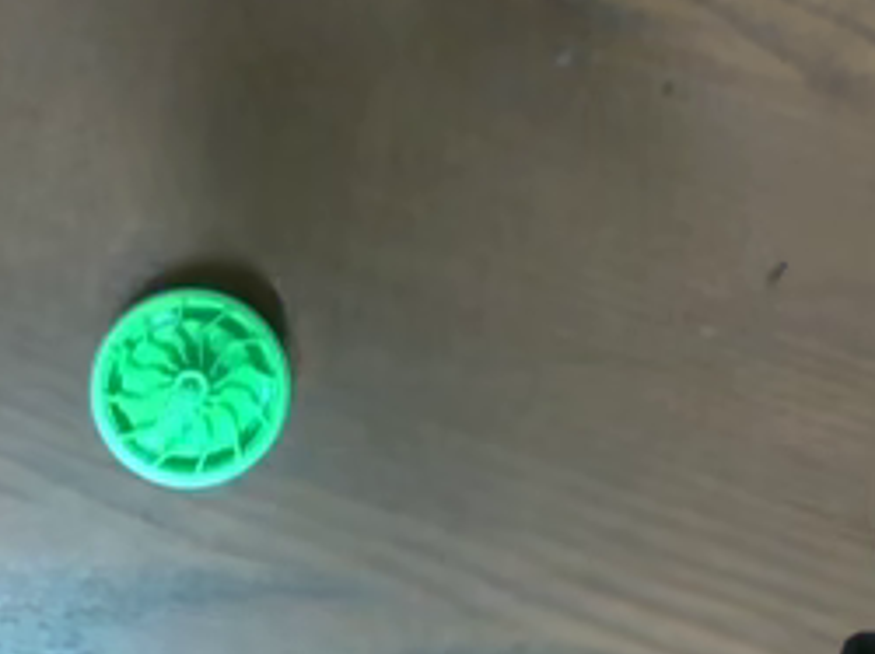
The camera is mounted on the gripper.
To tow the green toy closer to the centre of the photo, which side of it should the rope be tied to, right or left?
[A] left
[B] right
B
If the goal is to get the green toy nearer the photo's vertical midline, should I tap its right or left side?
[A] left
[B] right
A
